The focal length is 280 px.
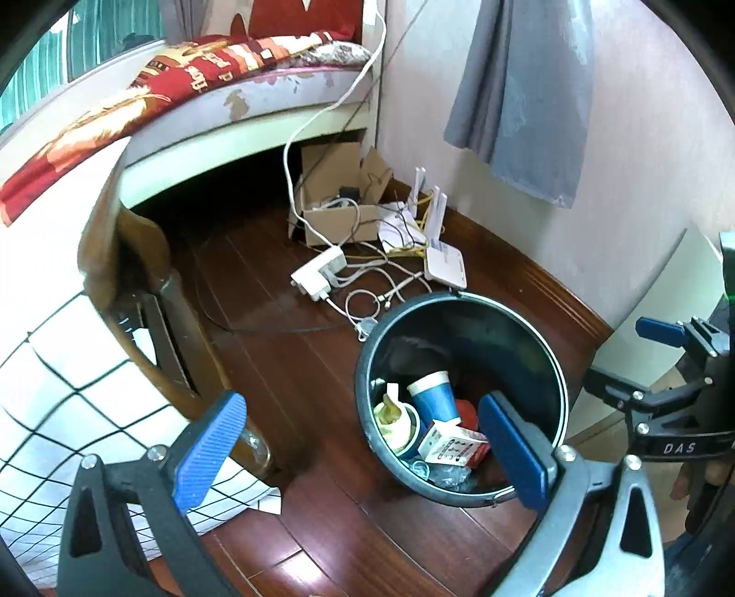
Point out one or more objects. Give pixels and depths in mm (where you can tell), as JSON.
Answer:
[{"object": "dark round trash bin", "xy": [558, 377], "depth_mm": 255}, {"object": "checked cloth", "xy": [69, 413]}, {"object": "white router", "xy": [443, 264], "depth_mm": 661}, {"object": "blue paper cup", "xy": [433, 402], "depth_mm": 387}, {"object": "curved wooden chair leg", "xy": [137, 293], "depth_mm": 513}, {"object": "power strip", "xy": [319, 276], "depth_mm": 609}]

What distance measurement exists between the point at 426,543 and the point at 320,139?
1052 mm

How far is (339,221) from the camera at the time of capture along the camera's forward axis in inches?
27.45

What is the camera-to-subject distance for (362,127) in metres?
0.764

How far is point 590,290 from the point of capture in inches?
20.67

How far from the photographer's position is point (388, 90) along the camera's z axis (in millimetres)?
672

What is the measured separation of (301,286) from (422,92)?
64.8cm

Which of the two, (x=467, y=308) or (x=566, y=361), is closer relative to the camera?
(x=467, y=308)

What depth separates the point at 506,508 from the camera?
0.355 meters

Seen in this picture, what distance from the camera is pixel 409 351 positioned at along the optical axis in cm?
37.3

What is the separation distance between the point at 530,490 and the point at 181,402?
0.177 m

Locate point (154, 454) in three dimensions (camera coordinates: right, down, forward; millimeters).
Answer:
(-64, 44, 62)

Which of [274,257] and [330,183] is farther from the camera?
[330,183]

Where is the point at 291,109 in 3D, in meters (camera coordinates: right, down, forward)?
(-0.175, -0.529, 0.568)

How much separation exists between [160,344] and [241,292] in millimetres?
249

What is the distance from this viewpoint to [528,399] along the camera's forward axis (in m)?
0.306

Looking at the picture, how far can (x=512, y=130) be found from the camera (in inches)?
14.06

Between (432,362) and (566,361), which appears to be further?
(566,361)
